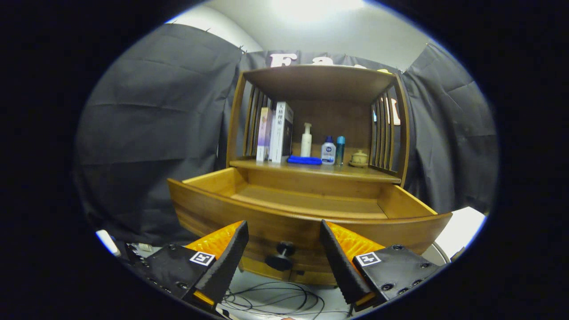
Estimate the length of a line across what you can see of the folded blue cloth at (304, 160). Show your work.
Real size ≈ 13.3 cm
Edges: (287, 159), (321, 162)
Size in pixels = √((321 − 287)² + (162 − 159)²) = 34 px
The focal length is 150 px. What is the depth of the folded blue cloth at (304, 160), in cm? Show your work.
Distance = focal length × real size ÷ size in pixels = 150 × 13.3 ÷ 34 = 58.7 cm
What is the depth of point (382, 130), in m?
0.481
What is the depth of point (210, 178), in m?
0.340
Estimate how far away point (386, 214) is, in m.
0.330
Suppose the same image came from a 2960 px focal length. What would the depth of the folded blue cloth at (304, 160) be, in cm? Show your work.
Distance = focal length × real size ÷ size in pixels = 2960 × 13.3 ÷ 34 = 1157.9 cm
